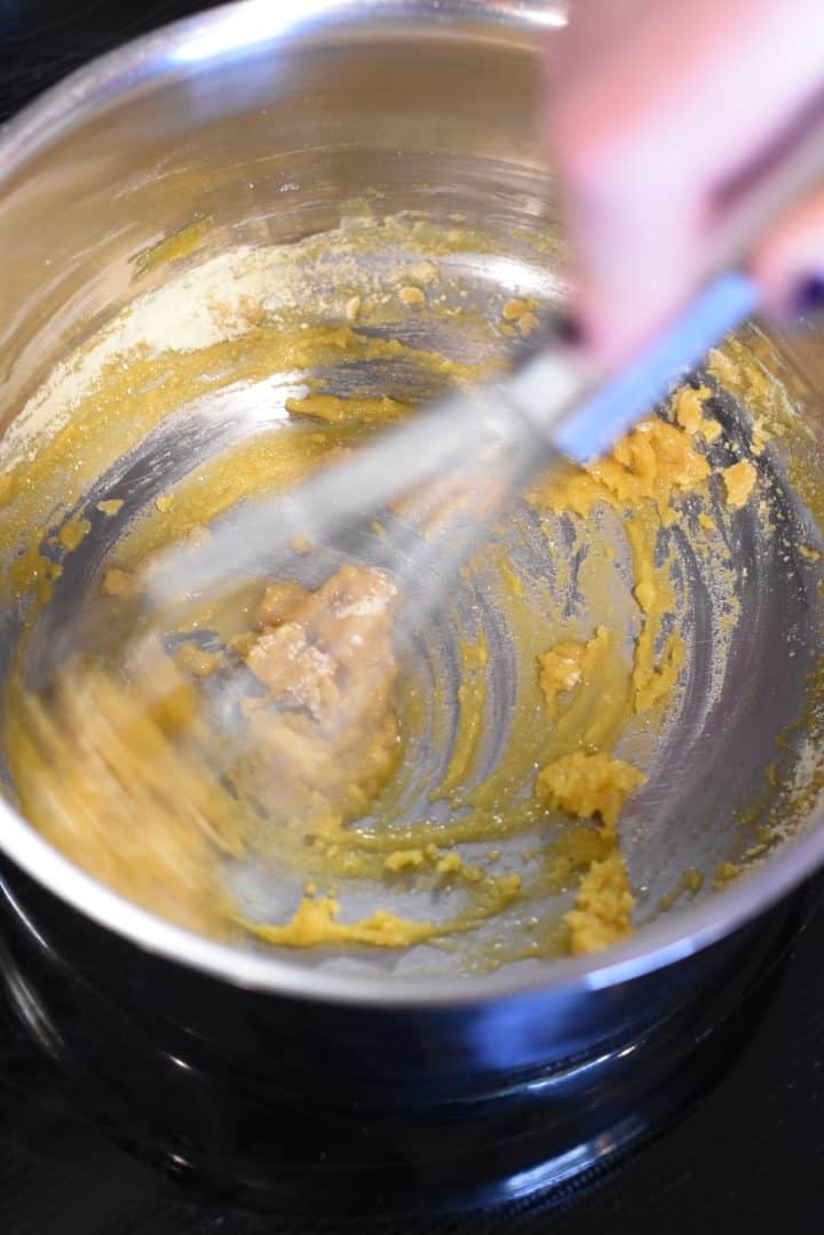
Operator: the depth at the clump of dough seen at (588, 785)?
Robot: 36.5 centimetres.
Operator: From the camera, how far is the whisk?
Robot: 42.3 centimetres.
